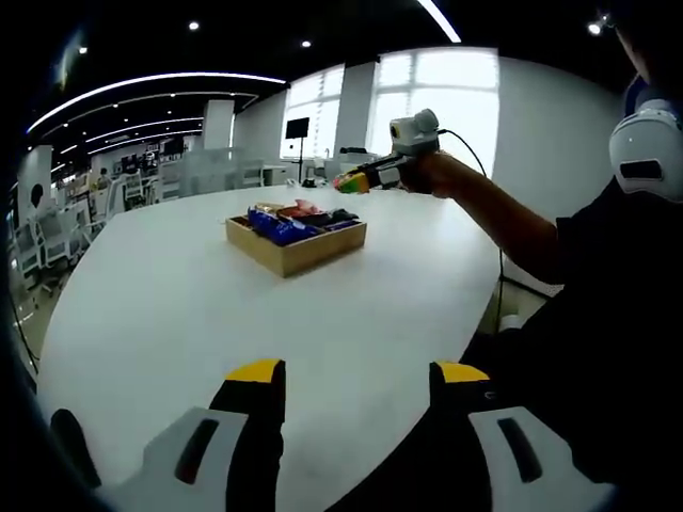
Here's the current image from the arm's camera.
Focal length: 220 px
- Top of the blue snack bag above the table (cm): 7
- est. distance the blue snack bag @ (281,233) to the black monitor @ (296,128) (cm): 370
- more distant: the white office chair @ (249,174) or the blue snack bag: white office chair
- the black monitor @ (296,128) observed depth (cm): 318
